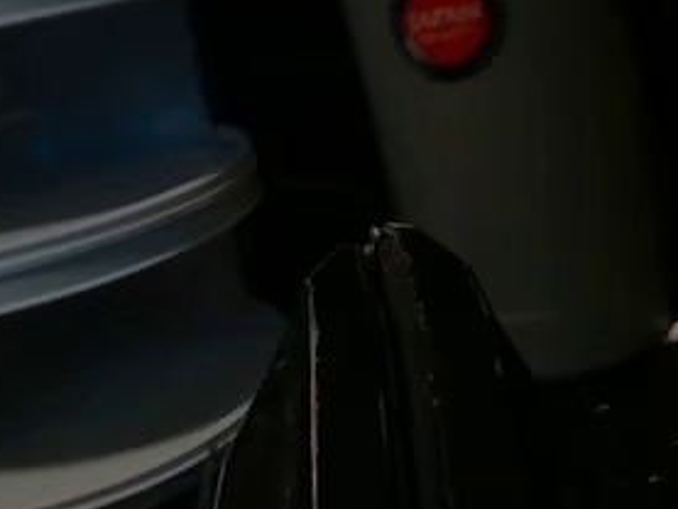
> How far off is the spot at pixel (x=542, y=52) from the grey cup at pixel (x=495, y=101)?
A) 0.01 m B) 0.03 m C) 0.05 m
B
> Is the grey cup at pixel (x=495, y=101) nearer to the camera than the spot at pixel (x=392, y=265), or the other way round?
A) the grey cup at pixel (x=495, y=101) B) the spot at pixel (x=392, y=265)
B
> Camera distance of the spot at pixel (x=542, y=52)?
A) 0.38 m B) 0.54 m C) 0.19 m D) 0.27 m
A
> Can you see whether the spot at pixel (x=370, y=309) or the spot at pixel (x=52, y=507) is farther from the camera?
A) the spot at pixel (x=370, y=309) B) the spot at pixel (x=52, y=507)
B
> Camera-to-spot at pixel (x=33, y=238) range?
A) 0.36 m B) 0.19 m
A
